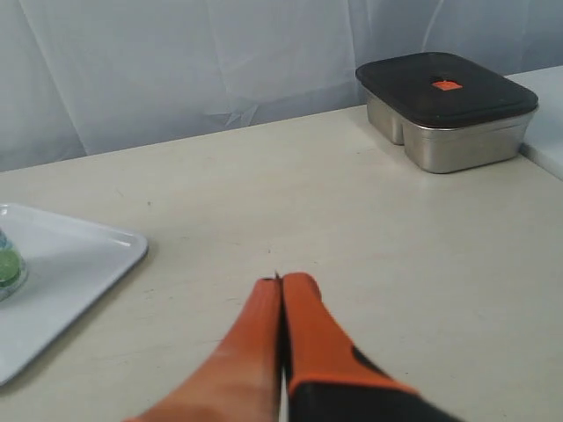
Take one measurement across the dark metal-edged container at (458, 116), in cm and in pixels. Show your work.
True size ~ 19.6 cm
Edges: (373, 125), (531, 92)
Size in the image = sqrt((531 - 373)**2 + (125 - 92)**2) = 161 px
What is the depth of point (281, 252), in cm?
41.8
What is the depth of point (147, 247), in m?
0.444
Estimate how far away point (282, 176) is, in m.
0.541
